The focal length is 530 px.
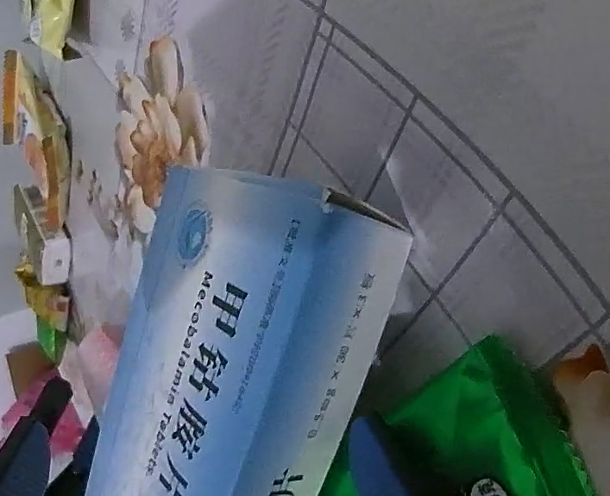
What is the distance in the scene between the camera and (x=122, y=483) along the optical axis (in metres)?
0.13

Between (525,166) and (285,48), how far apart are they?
7.5cm

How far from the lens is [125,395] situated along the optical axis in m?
0.13

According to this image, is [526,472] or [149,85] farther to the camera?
[149,85]

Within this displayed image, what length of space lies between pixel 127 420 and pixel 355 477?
0.203 feet

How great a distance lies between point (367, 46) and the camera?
118 millimetres

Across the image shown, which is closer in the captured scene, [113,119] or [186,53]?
[186,53]

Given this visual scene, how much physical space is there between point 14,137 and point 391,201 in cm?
31.7

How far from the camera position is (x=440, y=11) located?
10.0cm

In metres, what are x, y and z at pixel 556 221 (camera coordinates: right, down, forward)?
(0.048, -0.006, 0.093)

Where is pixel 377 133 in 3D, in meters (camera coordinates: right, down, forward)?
(0.018, -0.027, 0.124)

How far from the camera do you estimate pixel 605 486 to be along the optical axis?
0.09 metres

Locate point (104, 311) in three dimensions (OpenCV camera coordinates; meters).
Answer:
(-0.134, 0.042, 0.338)

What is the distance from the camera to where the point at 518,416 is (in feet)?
0.32

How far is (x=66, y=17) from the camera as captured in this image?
8.69 inches

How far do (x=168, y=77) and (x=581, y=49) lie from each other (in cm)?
15.4

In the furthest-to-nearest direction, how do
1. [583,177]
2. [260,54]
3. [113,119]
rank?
1. [113,119]
2. [260,54]
3. [583,177]

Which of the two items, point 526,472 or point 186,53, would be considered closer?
point 526,472

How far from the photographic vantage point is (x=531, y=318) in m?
0.10

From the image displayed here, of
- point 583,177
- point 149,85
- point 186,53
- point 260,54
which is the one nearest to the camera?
point 583,177

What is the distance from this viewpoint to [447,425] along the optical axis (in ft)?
0.35

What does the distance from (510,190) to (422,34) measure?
0.04 m
